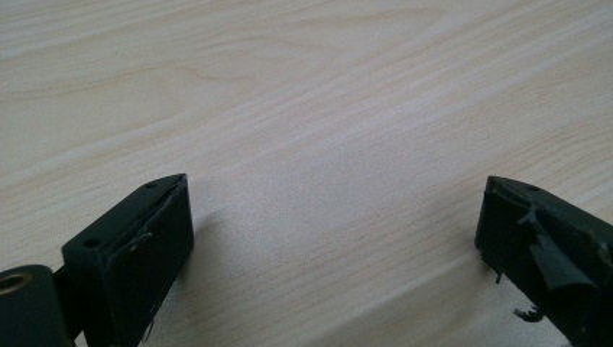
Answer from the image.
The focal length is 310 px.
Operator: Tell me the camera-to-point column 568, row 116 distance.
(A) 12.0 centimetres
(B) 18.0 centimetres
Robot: (A) 12.0 centimetres
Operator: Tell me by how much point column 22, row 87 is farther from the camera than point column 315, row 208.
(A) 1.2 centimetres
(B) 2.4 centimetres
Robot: (B) 2.4 centimetres
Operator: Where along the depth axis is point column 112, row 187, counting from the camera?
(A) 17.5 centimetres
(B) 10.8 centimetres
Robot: (B) 10.8 centimetres
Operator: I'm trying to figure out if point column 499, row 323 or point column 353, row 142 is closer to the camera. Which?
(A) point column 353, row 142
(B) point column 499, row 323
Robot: (B) point column 499, row 323
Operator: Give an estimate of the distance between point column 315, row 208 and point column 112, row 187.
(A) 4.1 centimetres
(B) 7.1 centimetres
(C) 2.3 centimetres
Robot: (B) 7.1 centimetres
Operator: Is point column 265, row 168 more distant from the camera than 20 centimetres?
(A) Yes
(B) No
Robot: (B) No
